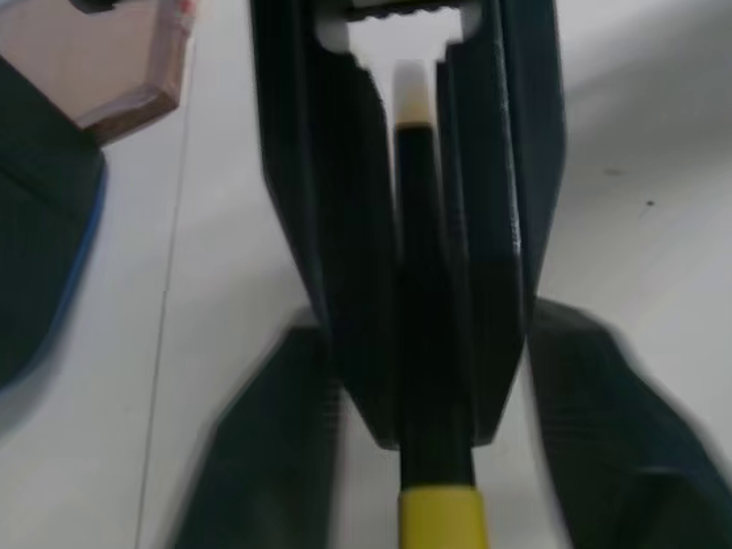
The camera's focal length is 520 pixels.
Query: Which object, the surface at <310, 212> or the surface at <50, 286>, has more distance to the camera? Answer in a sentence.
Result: The surface at <50, 286> is further away.
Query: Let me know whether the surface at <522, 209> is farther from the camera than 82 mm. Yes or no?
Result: no
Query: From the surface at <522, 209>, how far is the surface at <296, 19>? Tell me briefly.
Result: About 37 mm, straight-line.
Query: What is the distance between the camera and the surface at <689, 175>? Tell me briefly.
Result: 180 mm, roughly.
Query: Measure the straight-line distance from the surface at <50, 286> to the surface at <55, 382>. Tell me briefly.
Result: About 50 mm apart.
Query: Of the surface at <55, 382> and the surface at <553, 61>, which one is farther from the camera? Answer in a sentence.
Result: The surface at <55, 382> is the farther one.
